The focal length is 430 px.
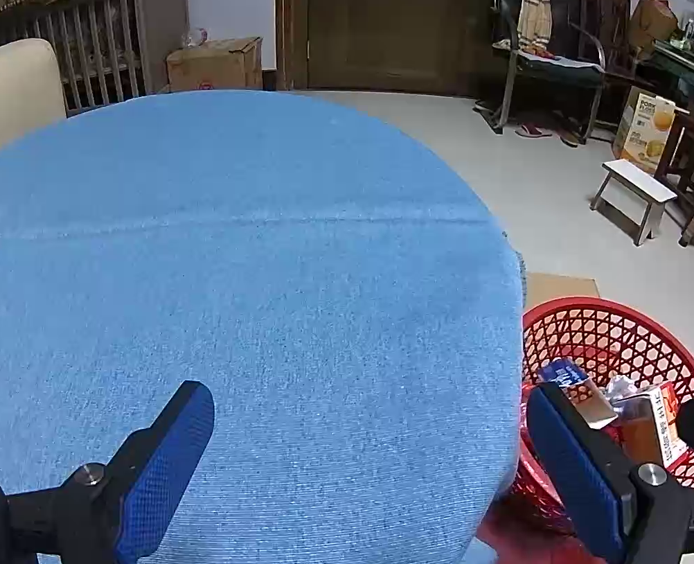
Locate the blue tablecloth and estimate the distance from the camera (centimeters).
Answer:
[201,280], 31.9 centimeters

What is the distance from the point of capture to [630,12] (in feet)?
6.276

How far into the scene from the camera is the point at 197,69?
6.388ft

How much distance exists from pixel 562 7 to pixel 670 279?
1.838 meters

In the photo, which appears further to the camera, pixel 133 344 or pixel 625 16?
pixel 625 16

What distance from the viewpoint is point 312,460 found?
21.7 centimetres

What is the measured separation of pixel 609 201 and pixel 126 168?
1.739 meters

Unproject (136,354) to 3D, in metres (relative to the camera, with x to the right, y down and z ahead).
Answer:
(-0.145, 0.050, 0.265)

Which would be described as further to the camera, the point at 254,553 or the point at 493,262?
the point at 493,262

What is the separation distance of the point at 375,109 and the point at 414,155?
78.22 inches

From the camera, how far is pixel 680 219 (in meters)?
1.583

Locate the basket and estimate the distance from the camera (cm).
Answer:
[609, 329], 38.9 cm

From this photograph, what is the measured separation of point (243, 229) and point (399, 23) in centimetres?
244.9

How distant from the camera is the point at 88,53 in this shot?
1635 millimetres

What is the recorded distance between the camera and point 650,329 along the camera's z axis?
37.0 cm

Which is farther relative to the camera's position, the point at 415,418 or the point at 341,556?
the point at 415,418

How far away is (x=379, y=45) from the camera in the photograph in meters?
2.346

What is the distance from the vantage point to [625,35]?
199.6 centimetres

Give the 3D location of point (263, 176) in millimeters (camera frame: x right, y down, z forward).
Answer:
(-90, -112, 440)
